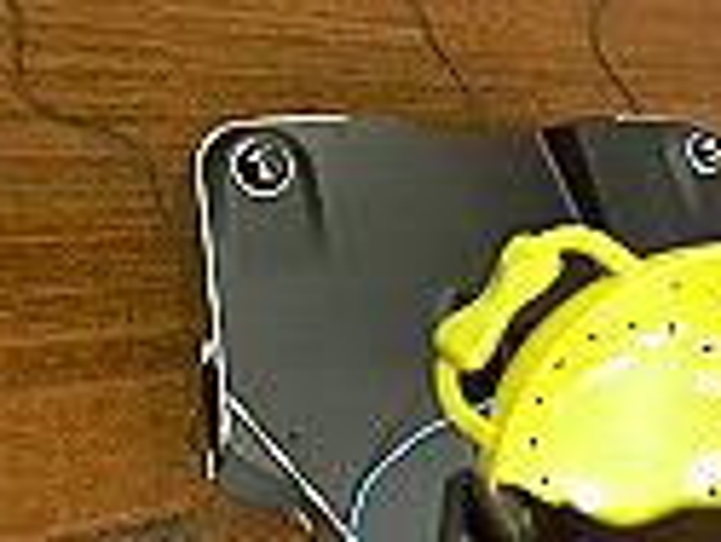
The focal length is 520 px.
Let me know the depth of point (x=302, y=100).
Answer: 67 centimetres
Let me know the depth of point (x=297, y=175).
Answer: 49 centimetres
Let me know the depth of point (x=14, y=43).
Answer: 70 centimetres
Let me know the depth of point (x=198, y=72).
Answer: 66 centimetres
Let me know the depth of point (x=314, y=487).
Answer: 39 centimetres
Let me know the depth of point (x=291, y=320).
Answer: 44 centimetres
